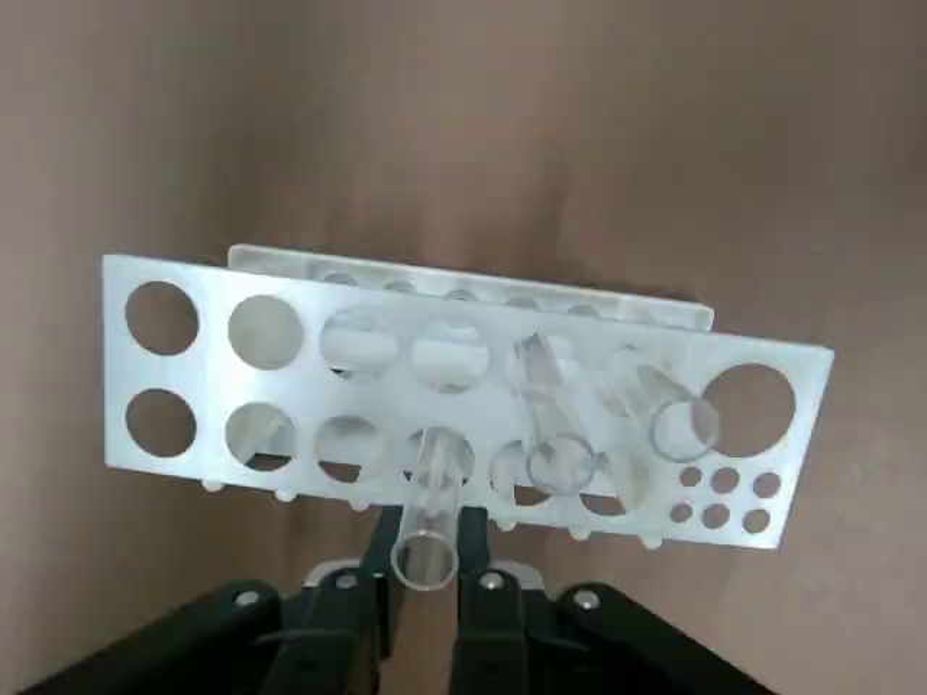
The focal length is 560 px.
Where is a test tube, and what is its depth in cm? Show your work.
Location: (558, 459)
Edges: (514, 345), (572, 492)
Span in pixels = √((572 − 514)² + (492 − 345)²) = 158 px
Actual span ≈ 4.8 cm
Depth = focal length × actual span ÷ span in pixels = 560 × 4.8 ÷ 158 = 17.0 cm
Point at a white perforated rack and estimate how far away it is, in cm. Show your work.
Location: (381, 326)
Edges: (106, 352), (807, 442)
Span in pixels = √((807 − 106)² + (442 − 352)²) = 707 px
Actual span ≈ 22.0 cm
Depth = focal length × actual span ÷ span in pixels = 560 × 22.0 ÷ 707 = 17.4 cm
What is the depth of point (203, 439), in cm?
17.5
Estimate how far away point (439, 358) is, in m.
0.178
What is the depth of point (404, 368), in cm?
16.8
